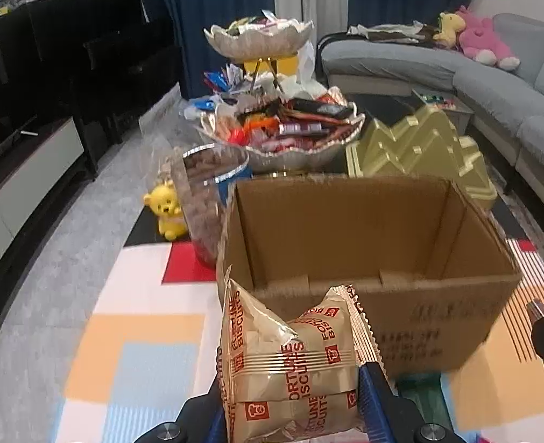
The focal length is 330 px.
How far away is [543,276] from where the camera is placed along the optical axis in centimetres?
37.7

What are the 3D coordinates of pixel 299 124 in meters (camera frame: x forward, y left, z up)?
(0.503, -0.041, 0.153)

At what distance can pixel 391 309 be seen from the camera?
8.19 inches

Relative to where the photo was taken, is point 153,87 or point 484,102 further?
point 153,87

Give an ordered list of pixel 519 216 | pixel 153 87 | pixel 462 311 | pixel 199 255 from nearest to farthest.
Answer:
pixel 462 311, pixel 199 255, pixel 519 216, pixel 153 87

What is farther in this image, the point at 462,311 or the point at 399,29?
the point at 399,29

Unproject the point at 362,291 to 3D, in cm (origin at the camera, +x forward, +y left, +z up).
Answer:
(19.9, -5.7, -4.3)

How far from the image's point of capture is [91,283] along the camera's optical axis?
103.0 centimetres

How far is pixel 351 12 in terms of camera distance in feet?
7.065

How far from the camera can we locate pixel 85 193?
60.98 inches

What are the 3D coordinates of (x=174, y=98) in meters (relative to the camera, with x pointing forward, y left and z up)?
(0.597, 0.189, 0.244)

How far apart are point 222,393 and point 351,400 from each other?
0.135 ft

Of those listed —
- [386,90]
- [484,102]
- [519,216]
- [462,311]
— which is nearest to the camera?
[462,311]

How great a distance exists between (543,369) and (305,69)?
0.785 metres

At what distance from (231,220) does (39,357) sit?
97.6 centimetres

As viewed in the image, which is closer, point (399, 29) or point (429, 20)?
point (399, 29)

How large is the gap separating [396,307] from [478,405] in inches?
7.39

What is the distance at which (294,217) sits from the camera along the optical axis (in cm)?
33.9

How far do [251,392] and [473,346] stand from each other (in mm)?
263

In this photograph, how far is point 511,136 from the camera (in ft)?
3.634

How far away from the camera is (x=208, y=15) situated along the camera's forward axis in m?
2.130

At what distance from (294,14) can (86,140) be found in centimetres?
168.6

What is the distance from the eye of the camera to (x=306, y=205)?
330mm
